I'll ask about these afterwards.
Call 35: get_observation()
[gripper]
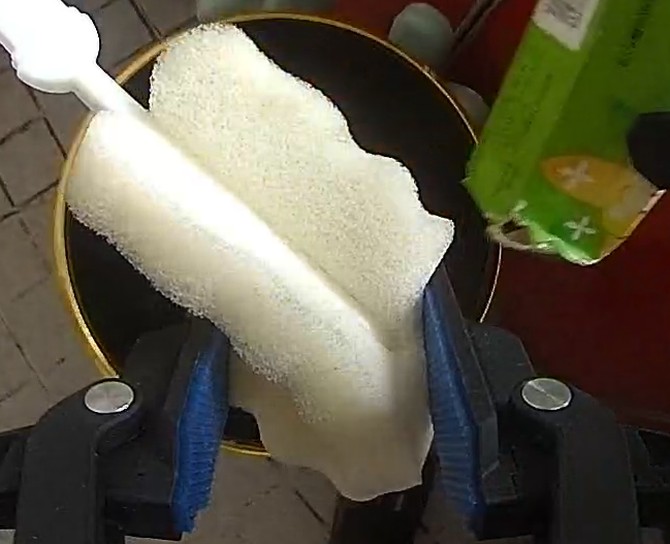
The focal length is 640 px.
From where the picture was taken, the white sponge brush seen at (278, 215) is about 4 inches away.
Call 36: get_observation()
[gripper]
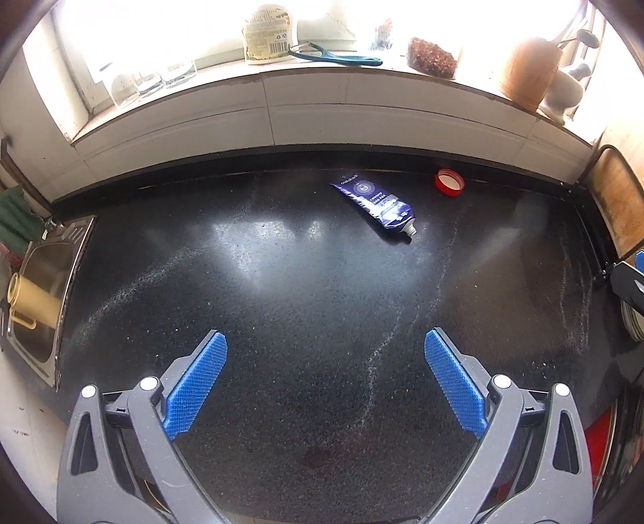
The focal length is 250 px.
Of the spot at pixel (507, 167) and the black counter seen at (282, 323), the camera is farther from the spot at pixel (507, 167).
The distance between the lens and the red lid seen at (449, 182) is 14 inches.
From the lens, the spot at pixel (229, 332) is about 11 inches away.
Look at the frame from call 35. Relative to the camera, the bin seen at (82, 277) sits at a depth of 13 inches.
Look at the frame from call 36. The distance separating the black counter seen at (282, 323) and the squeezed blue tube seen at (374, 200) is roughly 8 inches.
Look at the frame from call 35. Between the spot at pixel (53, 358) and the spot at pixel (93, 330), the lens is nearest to the spot at pixel (93, 330).
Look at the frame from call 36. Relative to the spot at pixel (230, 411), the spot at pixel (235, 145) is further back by 5 inches.
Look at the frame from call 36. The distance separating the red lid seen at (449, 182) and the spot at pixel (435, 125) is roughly 4 inches.
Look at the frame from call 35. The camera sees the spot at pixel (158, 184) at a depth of 4 inches.
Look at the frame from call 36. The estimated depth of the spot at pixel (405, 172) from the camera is 15 inches.
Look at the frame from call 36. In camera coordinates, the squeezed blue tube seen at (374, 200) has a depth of 13 inches.
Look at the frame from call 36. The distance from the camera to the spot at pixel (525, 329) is 10 inches.
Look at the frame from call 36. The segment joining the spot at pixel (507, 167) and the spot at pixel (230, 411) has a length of 23 inches.
